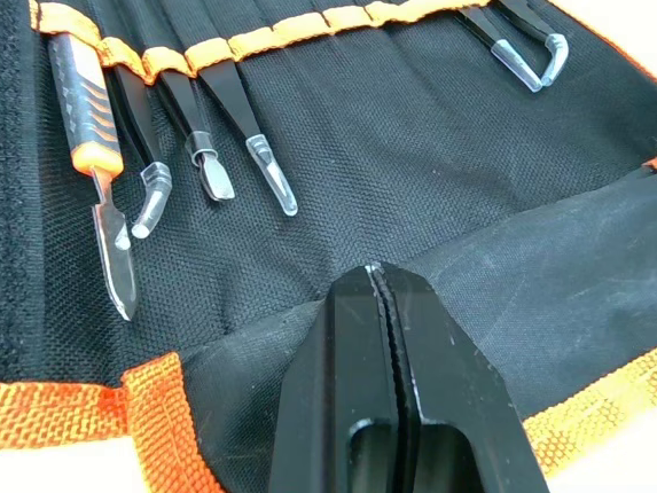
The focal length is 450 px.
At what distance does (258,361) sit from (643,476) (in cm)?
7.7

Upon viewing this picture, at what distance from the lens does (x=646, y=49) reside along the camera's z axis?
146 millimetres

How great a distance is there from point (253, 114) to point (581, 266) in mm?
93

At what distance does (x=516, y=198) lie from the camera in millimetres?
120

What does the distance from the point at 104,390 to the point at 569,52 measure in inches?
6.44

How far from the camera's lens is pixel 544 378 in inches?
3.77

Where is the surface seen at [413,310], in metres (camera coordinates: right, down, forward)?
(0.014, 0.011, 0.076)

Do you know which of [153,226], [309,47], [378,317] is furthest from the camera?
[309,47]

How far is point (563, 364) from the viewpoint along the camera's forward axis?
0.320ft

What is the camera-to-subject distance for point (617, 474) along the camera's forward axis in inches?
3.36

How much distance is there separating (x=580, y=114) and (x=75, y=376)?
150 mm

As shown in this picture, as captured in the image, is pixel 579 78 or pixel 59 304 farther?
pixel 579 78

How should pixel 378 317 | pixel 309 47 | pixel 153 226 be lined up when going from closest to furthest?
pixel 378 317, pixel 153 226, pixel 309 47

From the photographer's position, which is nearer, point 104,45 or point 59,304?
point 59,304

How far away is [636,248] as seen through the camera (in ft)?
0.359

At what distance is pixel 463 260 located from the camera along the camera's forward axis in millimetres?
105

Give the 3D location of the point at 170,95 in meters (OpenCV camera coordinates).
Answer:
(-0.043, -0.041, 0.123)

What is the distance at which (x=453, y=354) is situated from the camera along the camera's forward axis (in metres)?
0.068

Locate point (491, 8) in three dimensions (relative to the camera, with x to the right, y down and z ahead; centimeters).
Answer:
(5.7, -8.4, 15.4)

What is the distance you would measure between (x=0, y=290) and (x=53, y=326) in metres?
0.011

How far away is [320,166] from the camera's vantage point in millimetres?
119

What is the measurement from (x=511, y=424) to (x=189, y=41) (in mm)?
129

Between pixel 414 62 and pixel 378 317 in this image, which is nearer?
pixel 378 317
